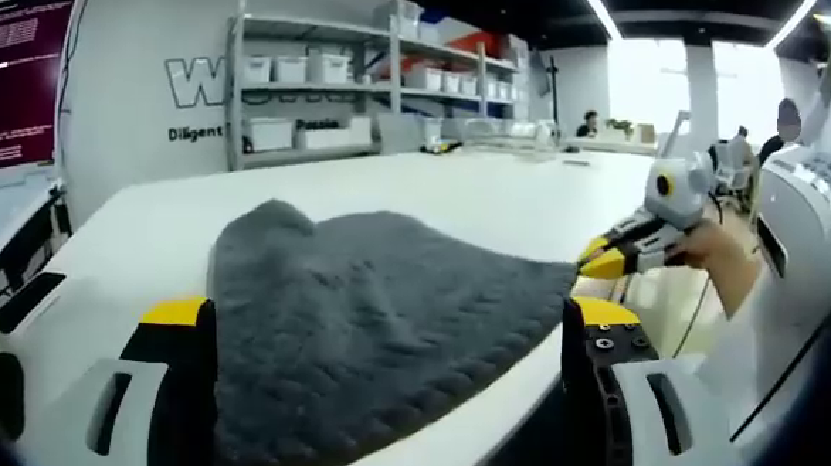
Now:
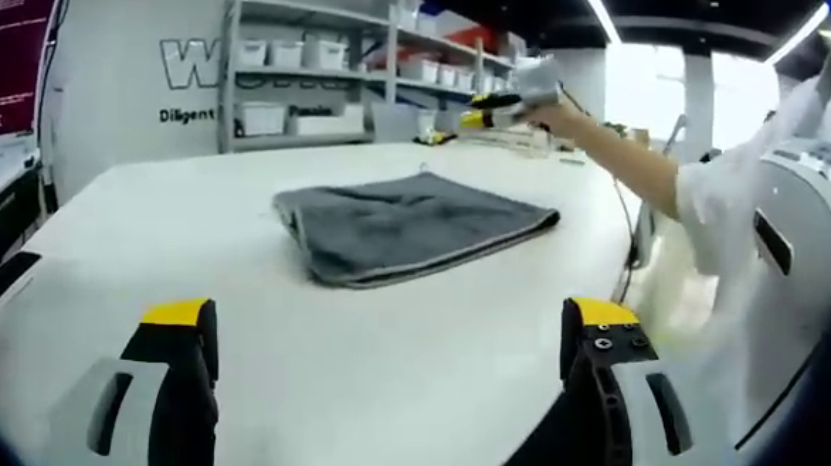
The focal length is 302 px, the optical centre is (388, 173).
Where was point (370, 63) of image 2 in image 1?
[374, 74]
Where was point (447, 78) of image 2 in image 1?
[451, 85]
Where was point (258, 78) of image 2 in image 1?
[264, 94]
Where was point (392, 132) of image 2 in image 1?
[398, 142]
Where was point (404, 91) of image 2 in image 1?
[410, 100]
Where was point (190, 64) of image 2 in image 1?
[196, 83]
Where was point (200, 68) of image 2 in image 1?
[206, 87]
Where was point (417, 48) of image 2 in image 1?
[420, 57]
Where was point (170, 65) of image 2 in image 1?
[176, 85]
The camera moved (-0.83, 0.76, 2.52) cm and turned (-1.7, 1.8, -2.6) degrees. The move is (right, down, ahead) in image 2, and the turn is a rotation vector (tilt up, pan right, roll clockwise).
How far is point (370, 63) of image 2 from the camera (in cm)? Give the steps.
Match in image 1: (374, 74)
Lens distortion: small
Without the rotation = (374, 74) rotated by (1.7, -1.8, 2.6) degrees = (369, 63)
Disparity in x = 369 - 370 = -1 px, too small to triangulate
Estimated depth ~ 336.4 cm
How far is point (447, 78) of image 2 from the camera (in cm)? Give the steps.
Match in image 1: (451, 85)
Lens distortion: small
Without the rotation = (451, 85) rotated by (1.7, -1.8, 2.6) degrees = (446, 79)
Disparity in x = 446 - 447 = -1 px, too small to triangulate
Estimated depth ~ 348.4 cm
